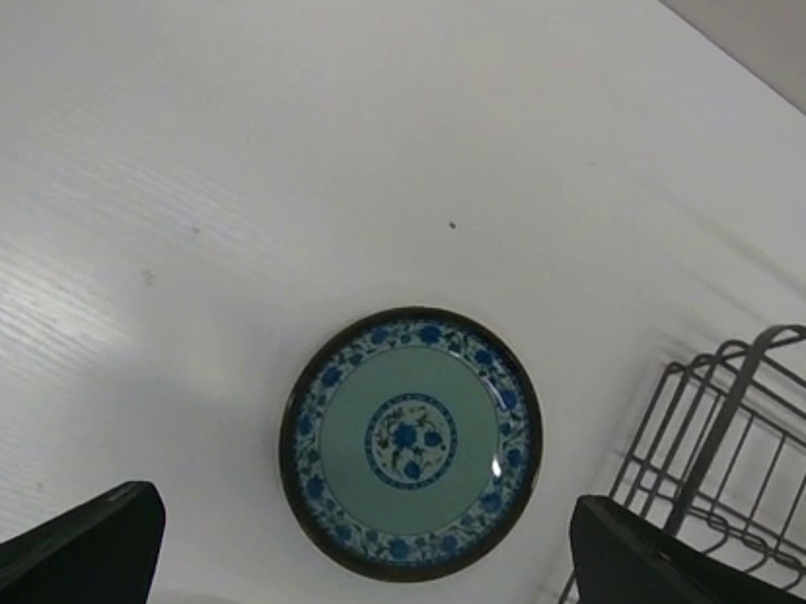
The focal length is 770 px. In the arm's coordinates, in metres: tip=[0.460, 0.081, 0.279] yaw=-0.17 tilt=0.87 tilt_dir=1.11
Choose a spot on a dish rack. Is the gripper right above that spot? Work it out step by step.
Dish rack: at (771, 454)
Where the gripper would land: (219, 421)
Error right in the picture ≈ 0.361 m
Error up in the picture ≈ -0.026 m
Picture right, in the arm's axes = (cos(yaw), sin(yaw)) = (cos(-0.17), sin(-0.17)) = (0.986, -0.169)
Picture up, in the arm's axes = (-sin(yaw), cos(yaw)) = (0.169, 0.986)
Move = error right × picture right + error up × picture up = 0.361 × (0.986, -0.169) + (-0.026) × (0.169, 0.986) = (0.352, -0.087) m
Goal = tip + move = (0.460, 0.081) + (0.352, -0.087) = (0.812, -0.006) m
Length of the move = √(0.352² + (-0.087)²) = 0.363 m
Lined up (within 0.02 m)? 0.363 ≥ 0.02, so no
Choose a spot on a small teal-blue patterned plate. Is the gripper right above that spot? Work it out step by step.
Small teal-blue patterned plate: at (413, 415)
Where the gripper would land: (219, 421)
Error right in the picture ≈ 0.105 m
Error up in the picture ≈ 0.002 m
Picture right, in the arm's axes = (cos(yaw), sin(yaw)) = (cos(-0.17), sin(-0.17)) = (0.986, -0.169)
Picture up, in the arm's axes = (-sin(yaw), cos(yaw)) = (0.169, 0.986)
Move = error right × picture right + error up × picture up = 0.105 × (0.986, -0.169) + 0.002 × (0.169, 0.986) = (0.104, -0.016) m
Goal = tip + move = (0.460, 0.081) + (0.104, -0.016) = (0.564, 0.065) m
Length of the move = √(0.104² + (-0.016)²) = 0.105 m
Lined up (within 0.02 m)? 0.105 ≥ 0.02, so no
